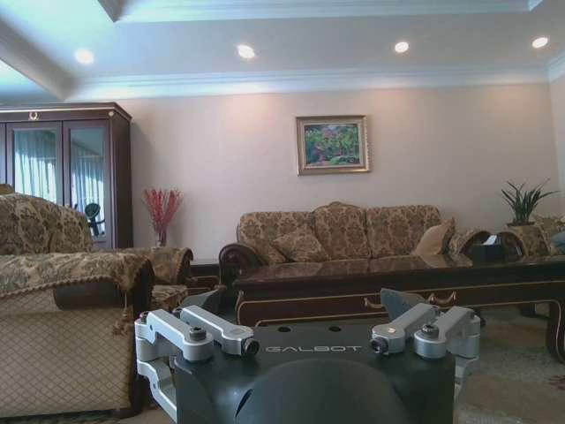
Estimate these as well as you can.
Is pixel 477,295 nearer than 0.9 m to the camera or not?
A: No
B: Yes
A
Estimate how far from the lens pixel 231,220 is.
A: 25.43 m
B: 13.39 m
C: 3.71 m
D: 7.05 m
C
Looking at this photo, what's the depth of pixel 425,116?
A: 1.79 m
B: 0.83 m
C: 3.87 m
C
